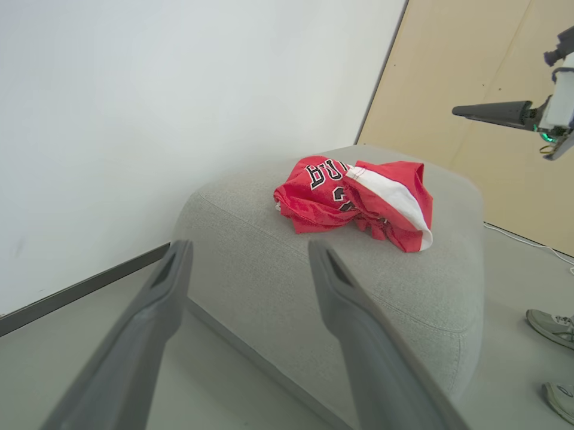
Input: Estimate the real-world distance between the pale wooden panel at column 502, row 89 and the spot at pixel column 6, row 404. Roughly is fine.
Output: 2.08m
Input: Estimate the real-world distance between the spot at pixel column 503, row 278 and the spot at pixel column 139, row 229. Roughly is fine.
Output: 1.36m
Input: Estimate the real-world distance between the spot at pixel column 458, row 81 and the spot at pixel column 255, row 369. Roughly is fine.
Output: 1.68m
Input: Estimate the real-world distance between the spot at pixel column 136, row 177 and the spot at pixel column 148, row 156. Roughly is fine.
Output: 0.06m
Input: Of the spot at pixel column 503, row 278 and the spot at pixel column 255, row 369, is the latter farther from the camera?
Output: No
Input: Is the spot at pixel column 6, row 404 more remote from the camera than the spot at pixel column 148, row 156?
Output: No
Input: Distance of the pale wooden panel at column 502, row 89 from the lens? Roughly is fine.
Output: 1.48m
